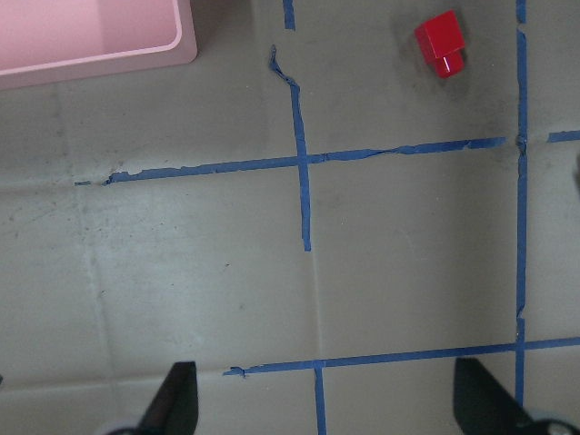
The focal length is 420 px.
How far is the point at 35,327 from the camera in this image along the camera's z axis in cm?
49.5

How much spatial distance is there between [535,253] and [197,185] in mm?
387

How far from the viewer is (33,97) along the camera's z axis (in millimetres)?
450

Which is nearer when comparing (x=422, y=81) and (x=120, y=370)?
(x=422, y=81)

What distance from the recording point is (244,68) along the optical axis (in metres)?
0.444

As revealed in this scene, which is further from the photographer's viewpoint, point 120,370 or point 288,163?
point 120,370

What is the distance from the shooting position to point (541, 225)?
47.2 centimetres

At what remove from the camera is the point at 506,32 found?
436mm

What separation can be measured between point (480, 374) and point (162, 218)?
400mm

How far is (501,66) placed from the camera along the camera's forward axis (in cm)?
44.2

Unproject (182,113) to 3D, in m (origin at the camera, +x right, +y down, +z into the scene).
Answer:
(-0.115, -0.111, 0.452)

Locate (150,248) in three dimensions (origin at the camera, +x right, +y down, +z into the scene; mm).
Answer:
(-157, 35, 478)

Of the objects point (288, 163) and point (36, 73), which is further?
point (288, 163)

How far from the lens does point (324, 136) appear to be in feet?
1.494

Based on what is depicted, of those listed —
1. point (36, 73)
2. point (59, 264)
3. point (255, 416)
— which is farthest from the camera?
point (255, 416)

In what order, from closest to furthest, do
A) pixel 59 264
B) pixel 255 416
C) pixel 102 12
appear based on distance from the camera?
pixel 102 12 → pixel 59 264 → pixel 255 416

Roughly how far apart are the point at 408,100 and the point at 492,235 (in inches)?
7.03

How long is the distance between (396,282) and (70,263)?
0.373 m

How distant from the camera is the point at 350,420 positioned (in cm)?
51.4

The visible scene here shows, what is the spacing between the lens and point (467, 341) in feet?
1.626

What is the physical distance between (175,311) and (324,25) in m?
0.353

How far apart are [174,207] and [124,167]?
0.225 ft

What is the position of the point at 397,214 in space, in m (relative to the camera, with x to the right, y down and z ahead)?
(0.120, -0.003, 0.470)
